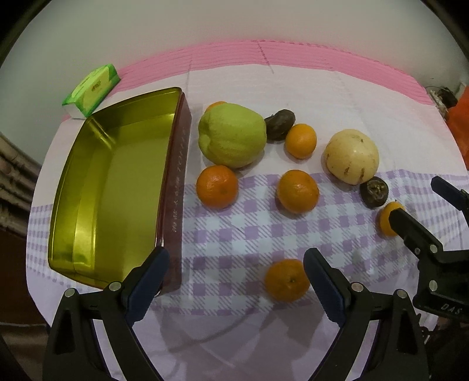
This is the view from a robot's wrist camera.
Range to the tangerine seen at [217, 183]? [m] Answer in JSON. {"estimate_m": 0.156}
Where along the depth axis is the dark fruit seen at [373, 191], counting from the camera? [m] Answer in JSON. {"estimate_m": 0.160}
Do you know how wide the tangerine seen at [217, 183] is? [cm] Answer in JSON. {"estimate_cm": 3.9}
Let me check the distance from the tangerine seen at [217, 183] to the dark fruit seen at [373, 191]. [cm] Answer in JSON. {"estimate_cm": 17.3}
